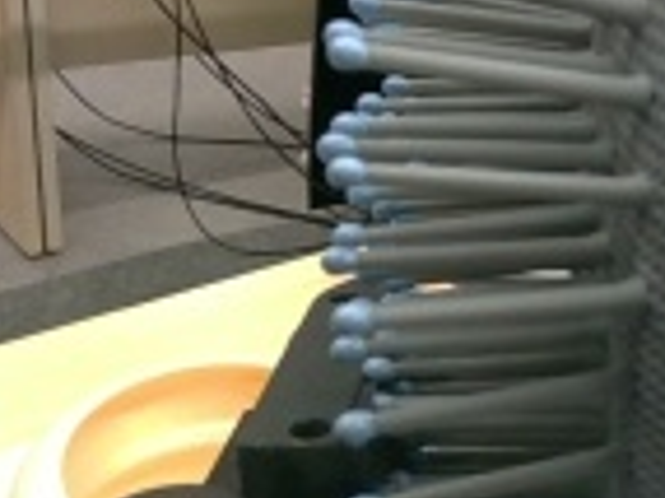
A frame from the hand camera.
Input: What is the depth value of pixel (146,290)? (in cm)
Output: about 179.6 cm
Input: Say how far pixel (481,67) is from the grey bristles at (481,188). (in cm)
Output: about 1.0 cm
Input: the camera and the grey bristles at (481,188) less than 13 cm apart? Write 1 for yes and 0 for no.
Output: 1
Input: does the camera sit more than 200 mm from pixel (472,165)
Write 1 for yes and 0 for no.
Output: 0
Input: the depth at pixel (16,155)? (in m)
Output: about 1.812 m
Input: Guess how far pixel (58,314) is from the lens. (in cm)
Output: about 171.4 cm
